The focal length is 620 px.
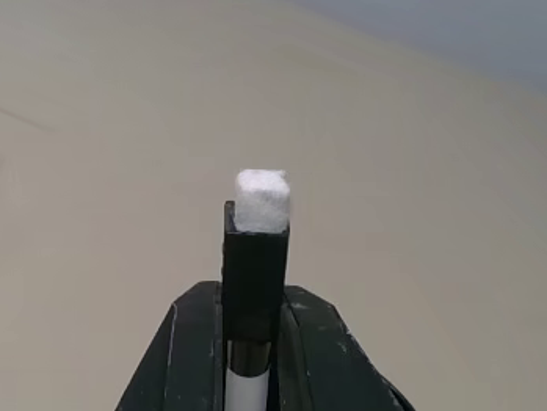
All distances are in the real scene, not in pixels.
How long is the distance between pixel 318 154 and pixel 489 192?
0.17m

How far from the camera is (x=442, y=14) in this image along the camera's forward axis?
1351 millimetres

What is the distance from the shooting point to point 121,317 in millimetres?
322

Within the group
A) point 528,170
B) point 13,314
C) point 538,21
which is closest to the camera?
point 13,314

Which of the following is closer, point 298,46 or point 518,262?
point 518,262

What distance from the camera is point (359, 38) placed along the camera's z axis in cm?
94.2

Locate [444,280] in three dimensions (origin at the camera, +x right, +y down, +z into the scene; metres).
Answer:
(0.121, 0.054, 0.460)

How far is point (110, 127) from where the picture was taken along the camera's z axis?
49.0 cm

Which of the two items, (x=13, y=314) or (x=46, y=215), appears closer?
(x=13, y=314)

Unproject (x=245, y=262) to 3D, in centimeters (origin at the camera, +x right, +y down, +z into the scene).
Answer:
(-0.5, 1.0, 11.1)

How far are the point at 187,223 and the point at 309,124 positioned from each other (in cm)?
24.2

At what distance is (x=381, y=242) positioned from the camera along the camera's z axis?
47.4 centimetres

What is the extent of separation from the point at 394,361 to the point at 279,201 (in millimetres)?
278

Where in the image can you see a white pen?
(239,399)

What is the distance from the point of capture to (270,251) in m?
0.11

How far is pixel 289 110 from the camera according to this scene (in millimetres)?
632

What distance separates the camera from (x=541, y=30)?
1330 mm

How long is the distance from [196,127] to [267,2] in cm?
48.3
